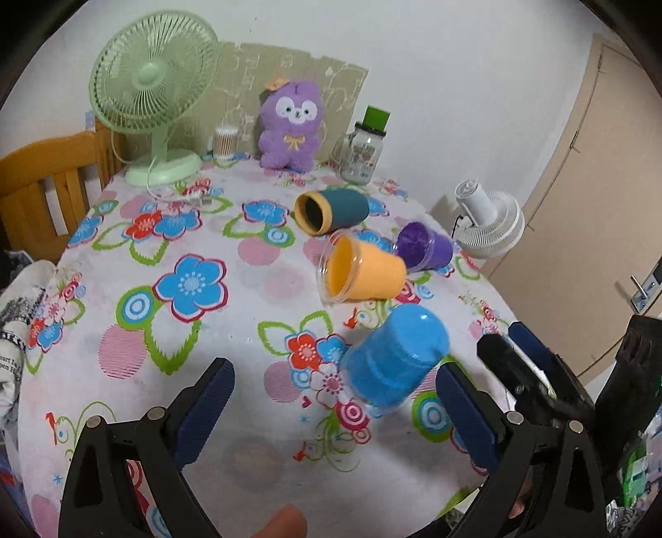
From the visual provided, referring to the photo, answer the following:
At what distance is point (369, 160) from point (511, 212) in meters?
0.551

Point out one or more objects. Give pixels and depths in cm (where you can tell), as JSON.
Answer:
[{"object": "purple plush toy", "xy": [292, 126], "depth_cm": 44.6}, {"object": "green fan", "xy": [155, 104], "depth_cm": 23.5}, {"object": "wooden chair", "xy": [41, 190]}, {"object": "glass jar", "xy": [362, 155]}, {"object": "small container", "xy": [226, 143], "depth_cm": 46.3}]

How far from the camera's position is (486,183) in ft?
2.849

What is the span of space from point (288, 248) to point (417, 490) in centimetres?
31.0

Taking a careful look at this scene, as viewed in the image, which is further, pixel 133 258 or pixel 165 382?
pixel 133 258

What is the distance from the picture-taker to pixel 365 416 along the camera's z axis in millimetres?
200

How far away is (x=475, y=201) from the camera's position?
693mm

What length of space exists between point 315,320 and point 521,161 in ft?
3.964

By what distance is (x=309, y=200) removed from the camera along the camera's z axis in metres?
0.366

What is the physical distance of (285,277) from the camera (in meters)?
0.290

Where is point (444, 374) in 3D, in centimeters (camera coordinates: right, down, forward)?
(5.0, 3.8, 10.1)

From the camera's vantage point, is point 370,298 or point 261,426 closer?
point 261,426

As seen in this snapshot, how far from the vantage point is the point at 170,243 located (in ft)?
0.896

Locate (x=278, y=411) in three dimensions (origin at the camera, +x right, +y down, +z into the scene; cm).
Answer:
(-4.3, 9.9, 18.4)

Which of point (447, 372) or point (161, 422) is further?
point (447, 372)

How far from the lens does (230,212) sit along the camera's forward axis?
351mm

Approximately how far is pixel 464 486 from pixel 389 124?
779mm

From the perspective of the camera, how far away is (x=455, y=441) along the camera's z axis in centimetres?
19.6
